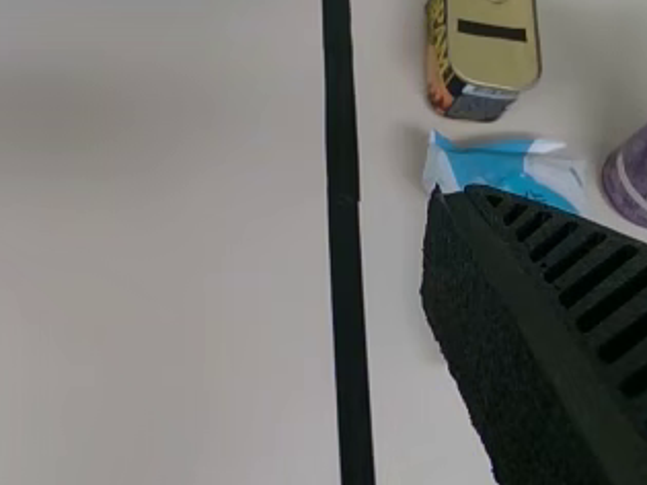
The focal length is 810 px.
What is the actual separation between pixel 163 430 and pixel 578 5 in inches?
15.40

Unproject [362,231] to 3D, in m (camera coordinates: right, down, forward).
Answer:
(0.021, -0.007, 0.475)

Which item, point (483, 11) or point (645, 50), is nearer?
point (483, 11)

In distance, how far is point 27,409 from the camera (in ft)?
1.321

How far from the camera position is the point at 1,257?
424mm

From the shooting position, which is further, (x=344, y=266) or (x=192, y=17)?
(x=192, y=17)

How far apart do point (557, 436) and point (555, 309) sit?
0.015 m

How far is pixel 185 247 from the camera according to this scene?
0.449m

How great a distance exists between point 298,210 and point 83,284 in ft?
0.424

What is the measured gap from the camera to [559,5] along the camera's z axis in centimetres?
56.0

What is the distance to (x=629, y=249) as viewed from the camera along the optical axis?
100 mm

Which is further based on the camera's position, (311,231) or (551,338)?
(311,231)

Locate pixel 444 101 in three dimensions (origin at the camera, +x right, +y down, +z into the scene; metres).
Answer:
(0.072, -0.086, 0.496)

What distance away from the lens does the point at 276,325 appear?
44.5 cm

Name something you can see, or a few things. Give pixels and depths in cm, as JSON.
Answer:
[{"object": "blue-white packet", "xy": [510, 167], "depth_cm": 45.5}, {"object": "cream table", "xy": [103, 387], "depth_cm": 41.5}]

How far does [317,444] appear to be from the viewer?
42.9 centimetres

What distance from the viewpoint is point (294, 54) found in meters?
0.506

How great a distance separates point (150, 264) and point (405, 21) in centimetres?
23.4
